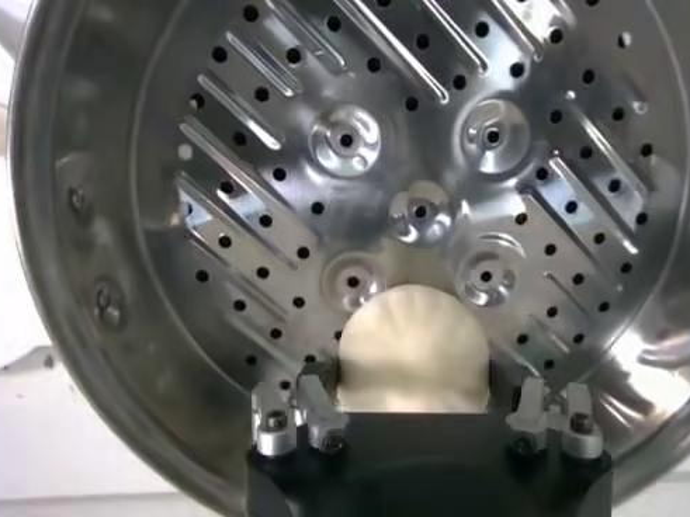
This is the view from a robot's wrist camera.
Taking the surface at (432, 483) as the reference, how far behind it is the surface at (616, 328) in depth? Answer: Around 4.7 inches.
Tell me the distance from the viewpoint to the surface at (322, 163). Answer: Around 9.0 inches.
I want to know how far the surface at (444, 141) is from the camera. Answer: Around 8.7 inches.
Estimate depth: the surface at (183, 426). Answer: Around 8.3 inches.
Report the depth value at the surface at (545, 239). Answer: Around 9.2 inches.
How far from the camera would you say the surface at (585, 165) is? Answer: Around 8.7 inches.
